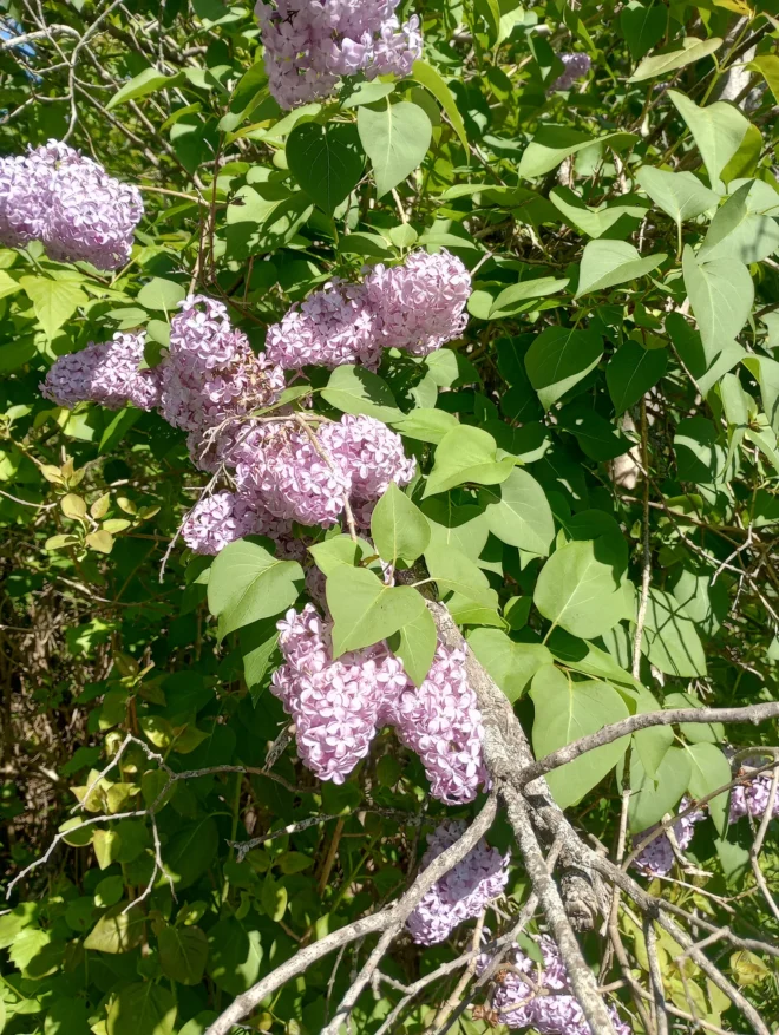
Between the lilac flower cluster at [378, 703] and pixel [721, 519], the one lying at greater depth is pixel [721, 519].
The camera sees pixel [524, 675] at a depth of sixty-nine centimetres.
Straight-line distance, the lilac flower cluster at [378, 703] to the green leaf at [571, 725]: thirteen centimetres.
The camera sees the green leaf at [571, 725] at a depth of sixty-six centimetres.
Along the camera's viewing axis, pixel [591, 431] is eighty-three centimetres out.
